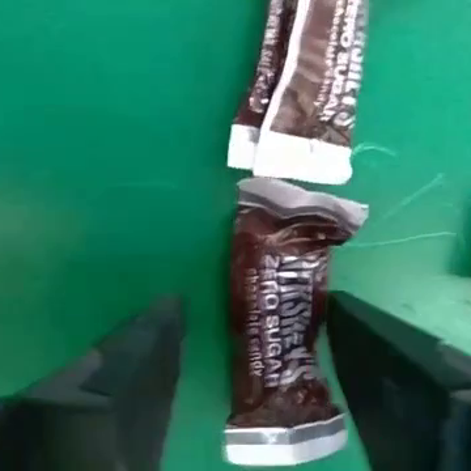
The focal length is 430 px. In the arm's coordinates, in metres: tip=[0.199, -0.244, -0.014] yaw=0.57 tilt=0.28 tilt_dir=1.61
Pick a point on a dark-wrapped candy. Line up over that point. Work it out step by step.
Dark-wrapped candy: pixel (284, 314)
Going straight down, the gripper lands at: (261, 308)
Gap right in the picture ≈ 0.001 m
Gap up in the picture ≈ 0.003 m
Picture right, in the arm's axes = (cos(yaw), sin(yaw)) = (cos(0.57), sin(0.57)) = (0.842, 0.540)
Picture up, in the arm's axes = (-sin(yaw), cos(yaw)) = (-0.540, 0.842)
Move = gap right × picture right + gap up × picture up = 0.001 × (0.842, 0.540) + 0.003 × (-0.540, 0.842) = (-0.001, 0.003) m
Goal = tip + move = (0.199, -0.244) + (-0.001, 0.003) = (0.198, -0.241) m
Length of the move = √((-0.001)² + 0.003²) = 0.003 m
Already lined up (within 0.02 m)? 0.003 < 0.02, so yes
